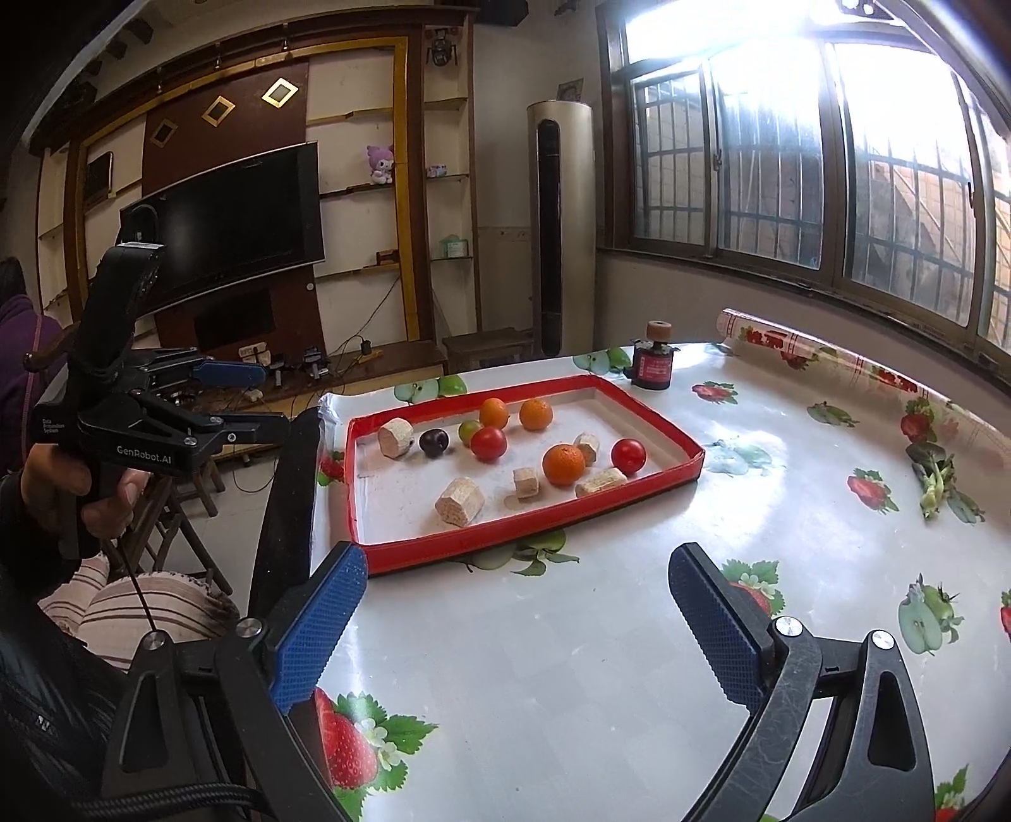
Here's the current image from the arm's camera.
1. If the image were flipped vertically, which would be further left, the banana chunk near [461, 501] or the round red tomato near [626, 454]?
The banana chunk
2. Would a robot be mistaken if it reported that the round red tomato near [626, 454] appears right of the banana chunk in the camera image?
No
